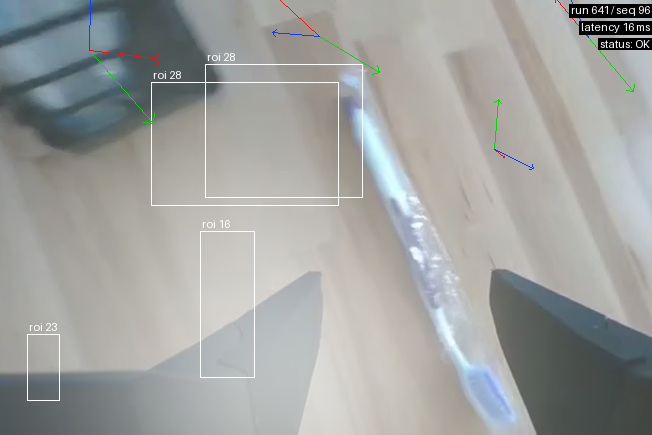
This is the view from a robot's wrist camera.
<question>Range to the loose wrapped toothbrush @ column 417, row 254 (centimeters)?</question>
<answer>20.4</answer>
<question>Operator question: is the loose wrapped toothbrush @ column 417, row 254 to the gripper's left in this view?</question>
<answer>no</answer>
